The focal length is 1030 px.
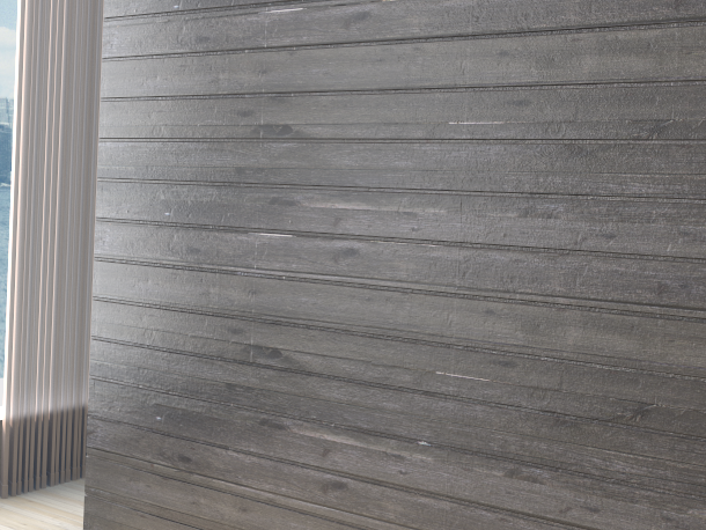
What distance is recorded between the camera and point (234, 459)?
2930 millimetres

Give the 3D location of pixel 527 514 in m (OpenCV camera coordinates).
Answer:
(0.41, 0.58, 2.47)

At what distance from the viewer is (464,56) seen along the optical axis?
252 cm

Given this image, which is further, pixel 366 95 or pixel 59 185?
pixel 59 185

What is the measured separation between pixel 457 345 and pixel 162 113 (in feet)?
3.80

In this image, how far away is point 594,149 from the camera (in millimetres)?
2364

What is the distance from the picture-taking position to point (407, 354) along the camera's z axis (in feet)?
8.62

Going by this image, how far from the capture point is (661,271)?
230 centimetres

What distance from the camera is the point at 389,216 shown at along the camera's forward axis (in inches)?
104

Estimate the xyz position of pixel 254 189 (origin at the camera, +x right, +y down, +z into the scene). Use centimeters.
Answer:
(-28, -21, 287)

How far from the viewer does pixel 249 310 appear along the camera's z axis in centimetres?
289

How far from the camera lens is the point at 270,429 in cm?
286

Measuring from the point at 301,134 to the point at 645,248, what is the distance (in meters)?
0.96

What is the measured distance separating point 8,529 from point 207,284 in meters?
1.08

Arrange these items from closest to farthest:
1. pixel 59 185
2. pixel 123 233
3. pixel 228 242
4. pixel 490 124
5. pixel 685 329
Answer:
pixel 685 329
pixel 490 124
pixel 228 242
pixel 123 233
pixel 59 185

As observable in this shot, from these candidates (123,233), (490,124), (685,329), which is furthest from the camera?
(123,233)

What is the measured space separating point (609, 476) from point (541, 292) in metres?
0.44

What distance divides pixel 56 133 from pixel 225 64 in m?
1.01

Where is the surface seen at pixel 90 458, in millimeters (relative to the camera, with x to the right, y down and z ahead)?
(-836, 619, 3235)

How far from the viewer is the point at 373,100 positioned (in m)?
2.66

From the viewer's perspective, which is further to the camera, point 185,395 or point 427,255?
point 185,395

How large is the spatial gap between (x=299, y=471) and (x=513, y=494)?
2.02 feet
